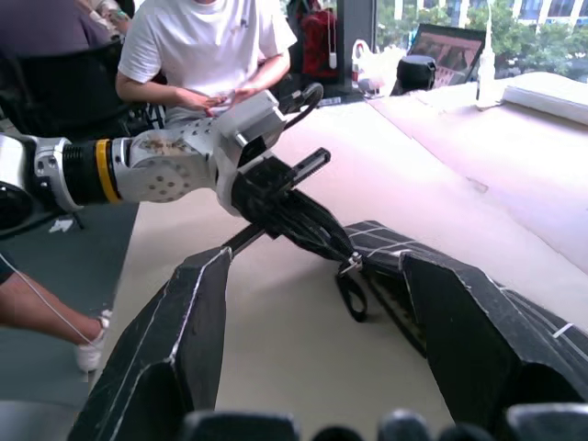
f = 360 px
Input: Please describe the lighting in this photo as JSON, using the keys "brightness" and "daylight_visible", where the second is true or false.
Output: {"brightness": "bright", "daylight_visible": true}
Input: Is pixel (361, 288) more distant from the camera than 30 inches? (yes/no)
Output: No.
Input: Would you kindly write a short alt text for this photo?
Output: A robot arm reaches over a pale table towards a dark item with white lines, while a person sits behind it.
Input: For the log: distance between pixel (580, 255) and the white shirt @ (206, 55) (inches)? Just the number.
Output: 38.4
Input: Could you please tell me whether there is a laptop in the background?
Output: Yes, there is an open laptop in the background near the window.
